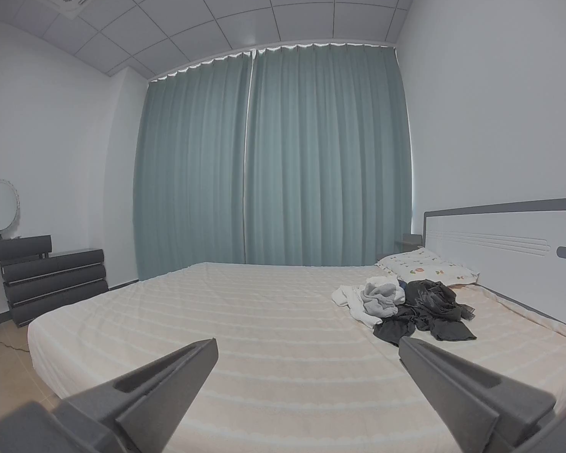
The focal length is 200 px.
The spot at pixel (214,129) sits 211 cm from the camera.
In the real scene, the spot at pixel (214,129) and the spot at pixel (177,249) are separated by 142 cm, point to point.
The actual distance between the spot at pixel (188,158) and the spot at pixel (326,236) is close to 179 cm.
The extra depth of the spot at pixel (304,164) over the spot at pixel (471,268) is 113 cm.
In camera coordinates, the spot at pixel (326,236) has a depth of 189 cm.
